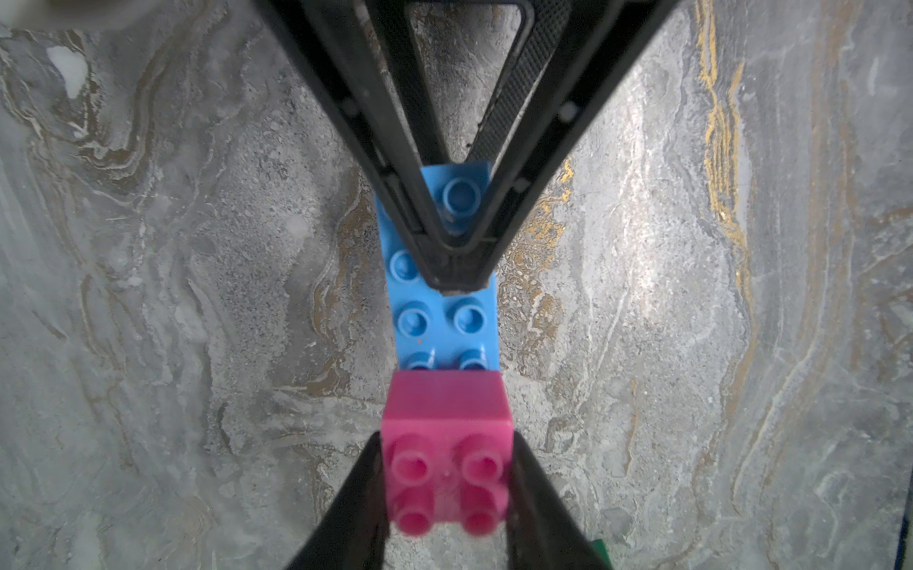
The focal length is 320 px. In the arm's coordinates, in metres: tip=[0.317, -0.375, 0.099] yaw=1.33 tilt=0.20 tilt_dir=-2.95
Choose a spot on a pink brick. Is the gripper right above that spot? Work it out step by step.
Pink brick: at (447, 429)
Going straight down, the gripper lands at: (450, 450)
Error right in the picture ≈ 0.001 m
Error up in the picture ≈ 0.019 m
Picture right, in the arm's axes = (cos(yaw), sin(yaw)) = (cos(1.33), sin(1.33)) = (0.238, 0.971)
Picture up, in the arm's axes = (-sin(yaw), cos(yaw)) = (-0.971, 0.238)
Move = error right · picture right + error up · picture up = 0.001 · (0.238, 0.971) + 0.019 · (-0.971, 0.238) = (-0.018, 0.005) m
New position = tip + move = (0.317, -0.375) + (-0.018, 0.005) = (0.299, -0.370) m
Distance to move = √((-0.018)² + 0.005²) = 0.019 m
Lined up (within 0.02 m)? 0.019 < 0.02, so yes
